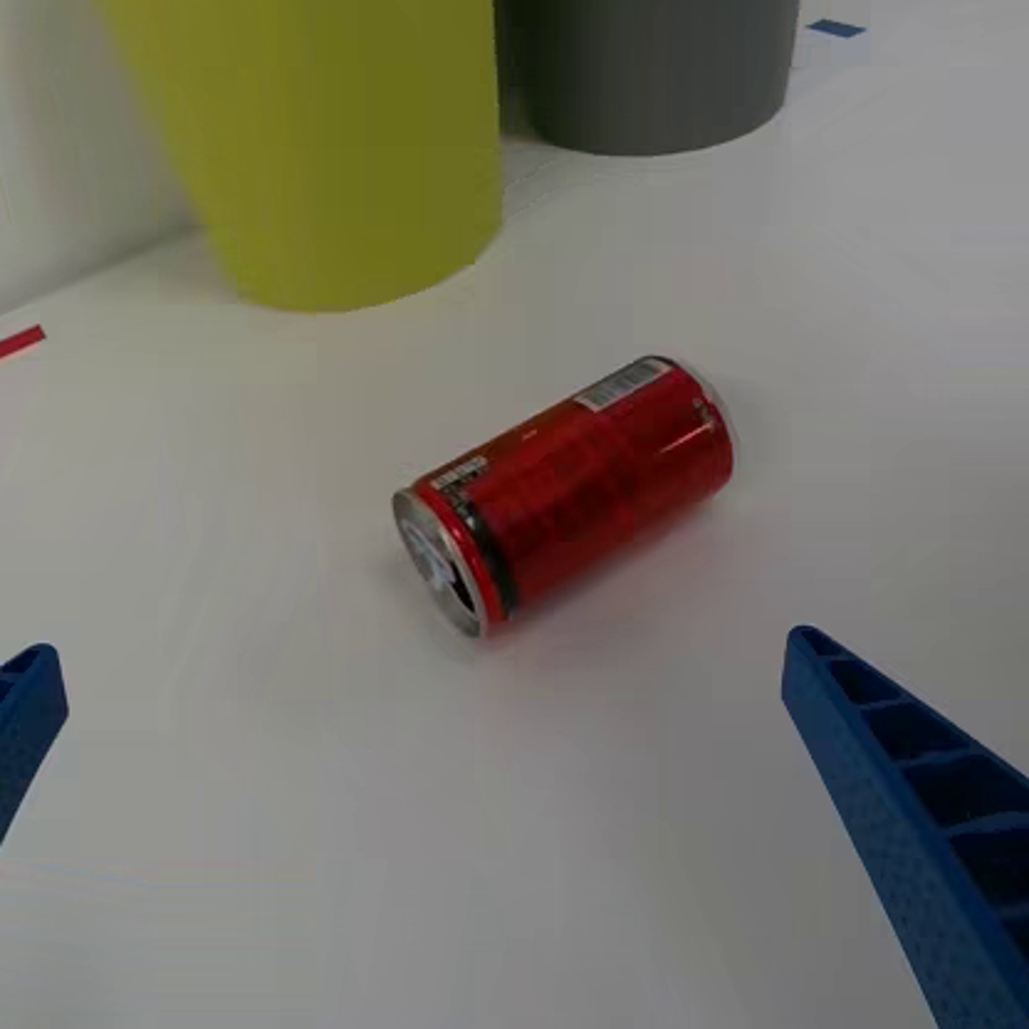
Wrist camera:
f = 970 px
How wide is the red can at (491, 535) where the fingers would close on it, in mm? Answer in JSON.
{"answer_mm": 48}

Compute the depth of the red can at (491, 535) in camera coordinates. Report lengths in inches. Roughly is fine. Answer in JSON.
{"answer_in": 11}

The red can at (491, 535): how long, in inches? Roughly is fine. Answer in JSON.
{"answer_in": 4}

